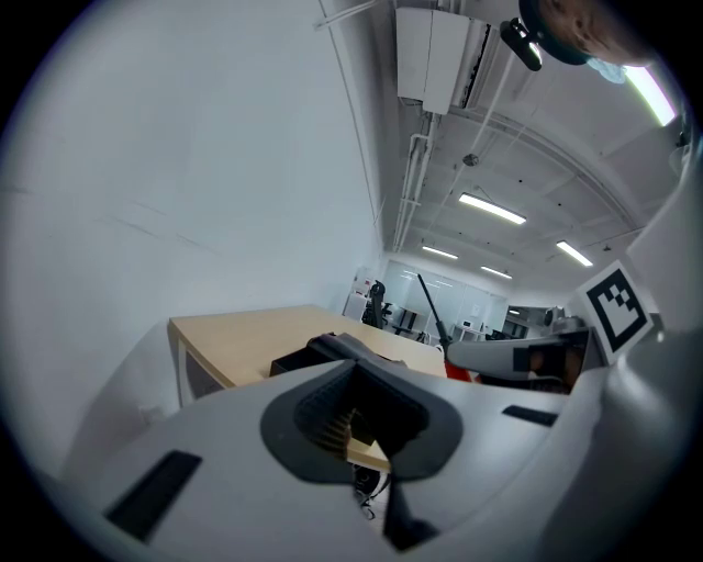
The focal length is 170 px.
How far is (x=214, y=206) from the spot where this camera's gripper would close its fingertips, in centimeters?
55.9

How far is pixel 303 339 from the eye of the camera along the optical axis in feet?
1.841

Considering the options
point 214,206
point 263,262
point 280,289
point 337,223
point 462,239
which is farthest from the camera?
point 462,239

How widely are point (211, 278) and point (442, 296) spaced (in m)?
4.878

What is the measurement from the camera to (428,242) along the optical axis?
4477 mm

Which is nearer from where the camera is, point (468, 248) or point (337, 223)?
point (337, 223)

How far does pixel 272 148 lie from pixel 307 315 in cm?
78.9

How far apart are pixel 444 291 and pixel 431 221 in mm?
1966

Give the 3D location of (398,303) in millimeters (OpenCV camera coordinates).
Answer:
(1256, 613, 4426)

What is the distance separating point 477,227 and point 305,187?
4.219m

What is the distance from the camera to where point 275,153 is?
498 mm

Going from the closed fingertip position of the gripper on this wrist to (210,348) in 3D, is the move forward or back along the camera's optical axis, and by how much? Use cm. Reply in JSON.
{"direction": "forward", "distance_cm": 19.4}

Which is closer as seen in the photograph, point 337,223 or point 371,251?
point 337,223

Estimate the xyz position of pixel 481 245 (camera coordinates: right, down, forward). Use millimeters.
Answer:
(3573, -996, 3853)

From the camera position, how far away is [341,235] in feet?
4.599

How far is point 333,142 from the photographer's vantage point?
804 mm

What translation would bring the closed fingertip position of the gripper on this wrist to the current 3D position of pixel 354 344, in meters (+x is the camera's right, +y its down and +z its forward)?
(-0.002, 0.133, 0.362)

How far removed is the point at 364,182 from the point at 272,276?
1.337m

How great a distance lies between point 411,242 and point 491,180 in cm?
269.8

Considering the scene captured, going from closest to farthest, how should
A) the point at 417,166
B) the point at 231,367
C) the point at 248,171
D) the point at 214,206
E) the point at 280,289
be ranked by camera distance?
the point at 231,367 → the point at 214,206 → the point at 248,171 → the point at 280,289 → the point at 417,166

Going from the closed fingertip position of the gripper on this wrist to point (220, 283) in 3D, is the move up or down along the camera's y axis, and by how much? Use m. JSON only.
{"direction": "up", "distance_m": 0.045}

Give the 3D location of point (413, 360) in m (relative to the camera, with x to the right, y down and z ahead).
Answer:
(0.269, 0.350, 0.664)

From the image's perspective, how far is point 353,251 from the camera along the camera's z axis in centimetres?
190.1

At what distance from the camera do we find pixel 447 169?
227.8cm

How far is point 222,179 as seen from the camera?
1.193 feet

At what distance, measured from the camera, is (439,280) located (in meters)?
4.349

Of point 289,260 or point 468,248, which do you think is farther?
point 468,248
